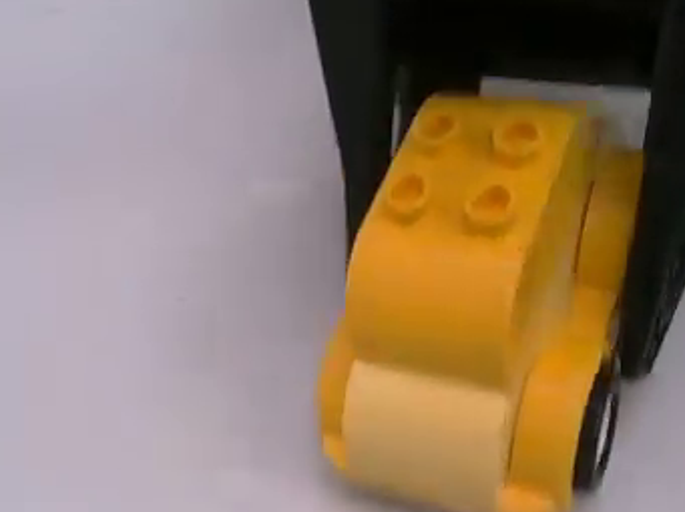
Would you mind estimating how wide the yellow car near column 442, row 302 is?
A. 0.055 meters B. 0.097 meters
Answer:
A
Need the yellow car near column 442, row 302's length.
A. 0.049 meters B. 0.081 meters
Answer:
B
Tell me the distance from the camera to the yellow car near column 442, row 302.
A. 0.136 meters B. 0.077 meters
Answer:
A
